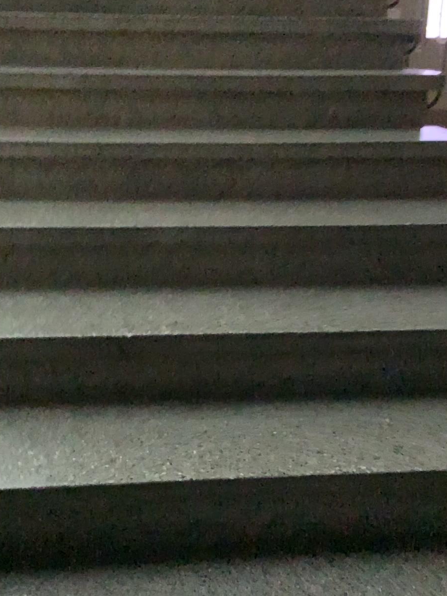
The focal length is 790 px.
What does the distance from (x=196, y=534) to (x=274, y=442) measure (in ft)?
0.75

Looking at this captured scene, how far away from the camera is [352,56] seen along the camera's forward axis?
265cm

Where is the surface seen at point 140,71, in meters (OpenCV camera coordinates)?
(-0.26, -0.71, 2.48)

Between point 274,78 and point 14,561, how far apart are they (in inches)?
65.7

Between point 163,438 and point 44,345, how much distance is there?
328 millimetres

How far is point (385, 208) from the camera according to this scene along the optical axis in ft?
7.03

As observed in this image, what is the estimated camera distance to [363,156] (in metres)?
2.20

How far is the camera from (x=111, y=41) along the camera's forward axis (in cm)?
266

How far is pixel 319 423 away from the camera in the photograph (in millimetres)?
1616

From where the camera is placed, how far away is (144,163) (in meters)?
2.14

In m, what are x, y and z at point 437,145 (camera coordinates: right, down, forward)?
(0.60, -0.43, 2.24)

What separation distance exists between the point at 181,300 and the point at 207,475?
1.68 ft

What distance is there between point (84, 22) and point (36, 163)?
89cm

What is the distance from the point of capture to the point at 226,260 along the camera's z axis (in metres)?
1.95

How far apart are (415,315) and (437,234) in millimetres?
297

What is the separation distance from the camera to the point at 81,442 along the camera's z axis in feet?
4.97

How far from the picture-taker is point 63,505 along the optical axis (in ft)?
4.61

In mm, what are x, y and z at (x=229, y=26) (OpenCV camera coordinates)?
(22, -961, 2794)

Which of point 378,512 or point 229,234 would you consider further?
point 229,234
